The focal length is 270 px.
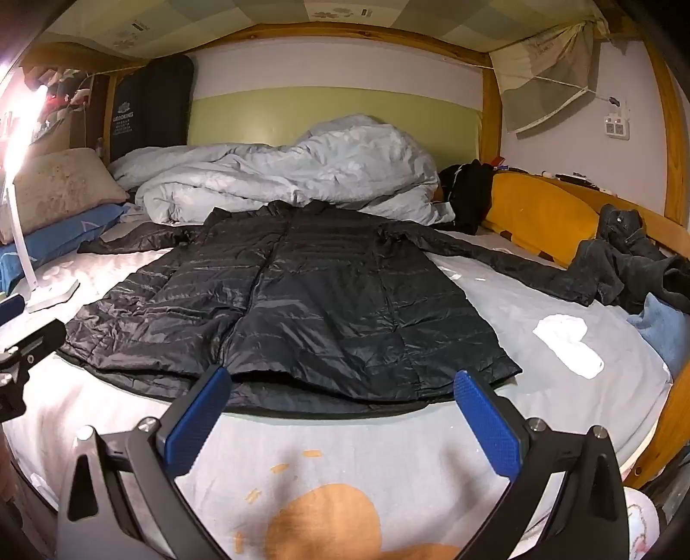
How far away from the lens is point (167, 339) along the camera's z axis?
0.218m

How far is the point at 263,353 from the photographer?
19.1 cm

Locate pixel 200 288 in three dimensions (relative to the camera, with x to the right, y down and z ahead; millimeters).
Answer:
(-180, -4, 299)

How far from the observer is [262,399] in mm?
175

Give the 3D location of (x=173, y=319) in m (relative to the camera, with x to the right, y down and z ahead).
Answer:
(-0.183, 0.031, 0.242)

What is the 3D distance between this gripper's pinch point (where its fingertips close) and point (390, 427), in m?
0.084

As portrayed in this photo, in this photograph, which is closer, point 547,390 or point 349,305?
point 547,390

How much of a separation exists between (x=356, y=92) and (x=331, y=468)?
1235 millimetres

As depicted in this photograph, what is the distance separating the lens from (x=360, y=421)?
178 millimetres

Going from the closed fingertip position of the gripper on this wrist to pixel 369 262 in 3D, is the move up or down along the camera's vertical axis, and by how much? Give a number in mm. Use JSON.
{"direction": "up", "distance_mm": 83}

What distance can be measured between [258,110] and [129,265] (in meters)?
0.879

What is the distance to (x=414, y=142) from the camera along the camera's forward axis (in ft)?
2.359

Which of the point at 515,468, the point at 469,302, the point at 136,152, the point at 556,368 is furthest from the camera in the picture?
the point at 136,152

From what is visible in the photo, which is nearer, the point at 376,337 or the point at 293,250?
the point at 376,337

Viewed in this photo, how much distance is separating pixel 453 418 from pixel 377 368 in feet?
0.250

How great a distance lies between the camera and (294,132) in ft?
3.171

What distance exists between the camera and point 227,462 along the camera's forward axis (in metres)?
0.139

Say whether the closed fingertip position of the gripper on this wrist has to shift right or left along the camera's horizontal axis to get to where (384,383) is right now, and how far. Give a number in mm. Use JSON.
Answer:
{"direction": "right", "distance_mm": 31}

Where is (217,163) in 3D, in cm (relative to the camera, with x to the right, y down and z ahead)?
(-43.1, -44.0, 76.2)

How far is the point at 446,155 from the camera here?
1.050 m

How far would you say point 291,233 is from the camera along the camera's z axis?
1.806ft

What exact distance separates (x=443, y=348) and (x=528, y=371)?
95mm

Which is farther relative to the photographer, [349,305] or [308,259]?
[308,259]

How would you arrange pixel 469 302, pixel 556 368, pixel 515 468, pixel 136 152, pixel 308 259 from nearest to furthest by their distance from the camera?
pixel 515 468 → pixel 556 368 → pixel 469 302 → pixel 308 259 → pixel 136 152

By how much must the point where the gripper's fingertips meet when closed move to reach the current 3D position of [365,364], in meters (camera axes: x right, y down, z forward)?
(0.018, 0.026, 0.090)

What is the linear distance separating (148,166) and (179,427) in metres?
1.056

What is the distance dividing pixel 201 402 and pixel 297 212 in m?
0.677
